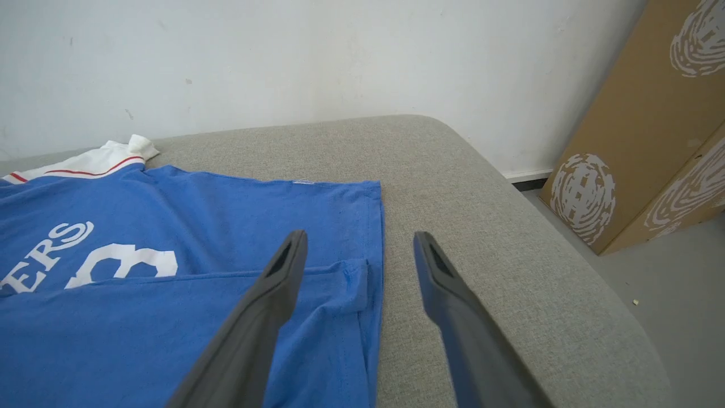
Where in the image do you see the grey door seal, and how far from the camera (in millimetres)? not in this picture
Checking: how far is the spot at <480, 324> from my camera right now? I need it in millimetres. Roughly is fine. 68
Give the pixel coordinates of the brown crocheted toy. not in view
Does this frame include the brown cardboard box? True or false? true
